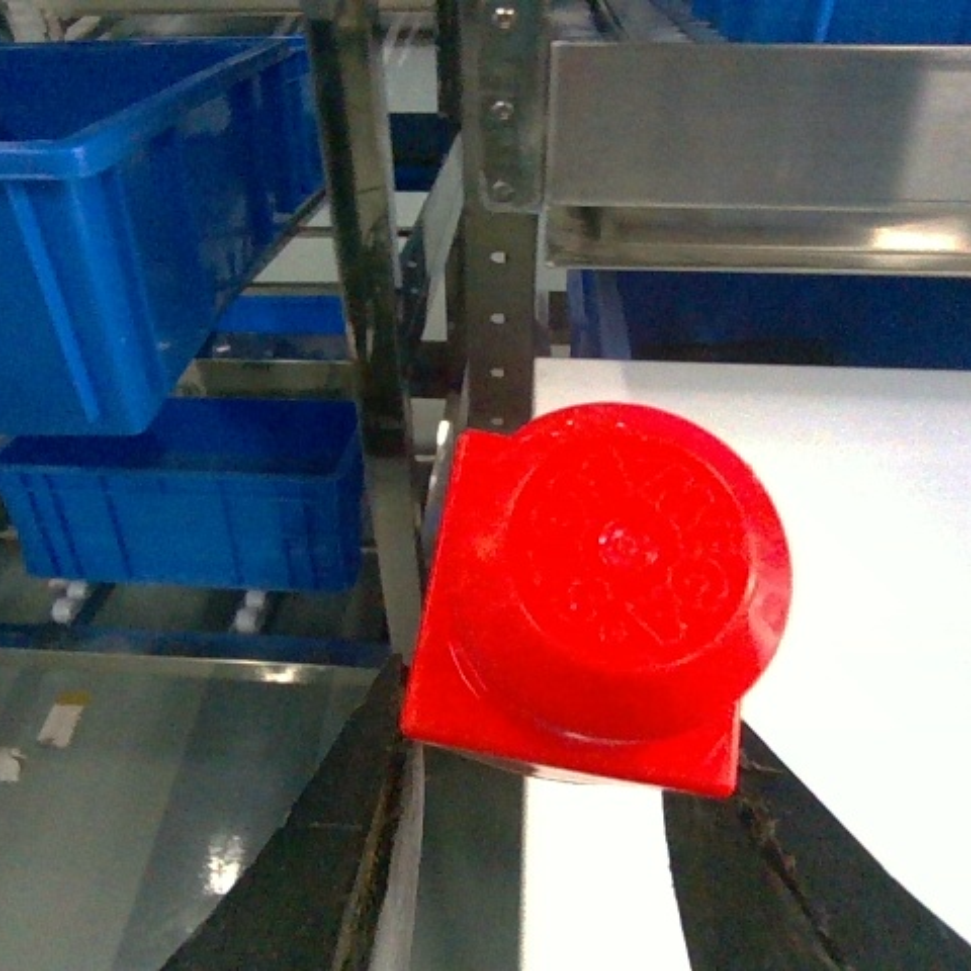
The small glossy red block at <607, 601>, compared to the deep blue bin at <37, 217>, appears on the right side in the image.
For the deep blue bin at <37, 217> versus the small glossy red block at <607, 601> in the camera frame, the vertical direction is up.
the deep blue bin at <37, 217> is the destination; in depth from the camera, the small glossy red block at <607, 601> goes farther
